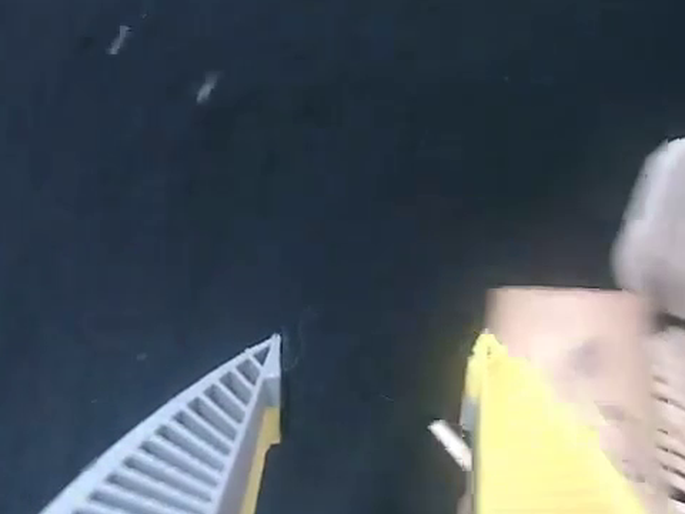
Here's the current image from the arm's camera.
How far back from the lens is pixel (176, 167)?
10.5 inches

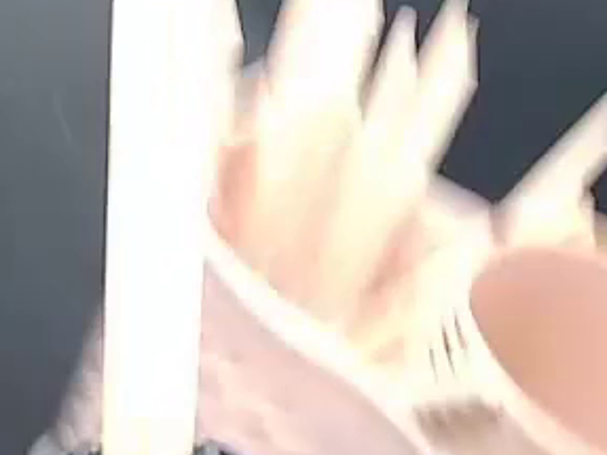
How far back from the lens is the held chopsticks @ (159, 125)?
4.4 inches

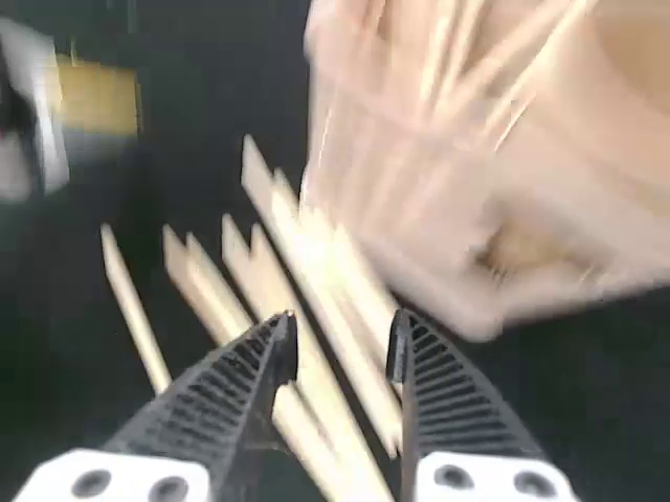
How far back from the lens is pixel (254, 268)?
10.0 inches

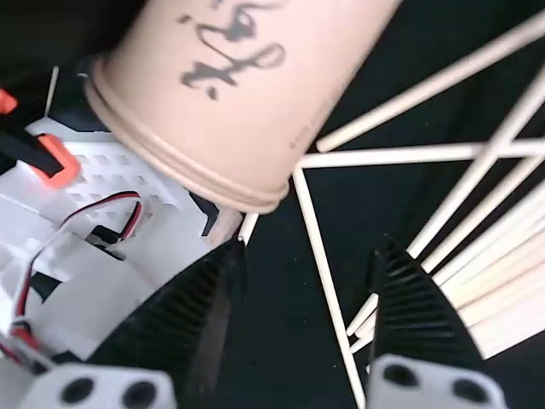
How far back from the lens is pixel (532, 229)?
7.2 inches

